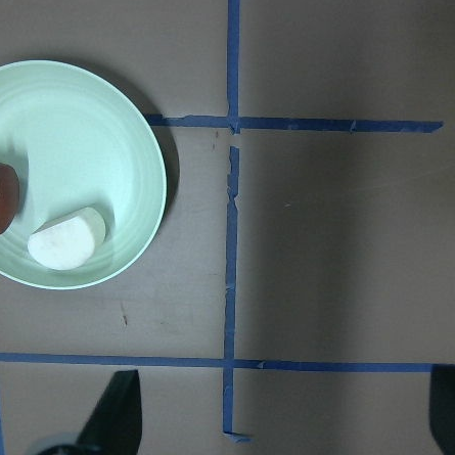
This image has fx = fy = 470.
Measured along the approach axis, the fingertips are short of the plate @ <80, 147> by twenty-seven centimetres.
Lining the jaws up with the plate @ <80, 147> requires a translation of sixteen centimetres left and eight centimetres up.
